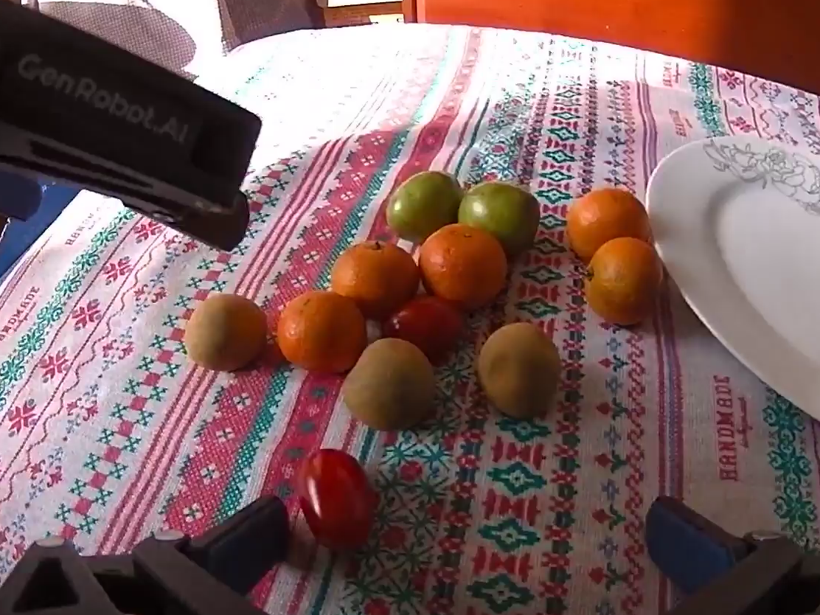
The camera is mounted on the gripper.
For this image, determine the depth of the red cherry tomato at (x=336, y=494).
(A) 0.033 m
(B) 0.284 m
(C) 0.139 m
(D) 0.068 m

C

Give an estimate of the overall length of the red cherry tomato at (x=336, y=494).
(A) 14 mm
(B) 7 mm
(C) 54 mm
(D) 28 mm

D

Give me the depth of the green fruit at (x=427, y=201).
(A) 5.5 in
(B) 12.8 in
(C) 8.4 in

C

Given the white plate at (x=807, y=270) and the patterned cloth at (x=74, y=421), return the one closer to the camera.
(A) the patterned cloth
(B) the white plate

A

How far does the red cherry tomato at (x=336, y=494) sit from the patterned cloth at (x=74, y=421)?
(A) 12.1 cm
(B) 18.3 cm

A

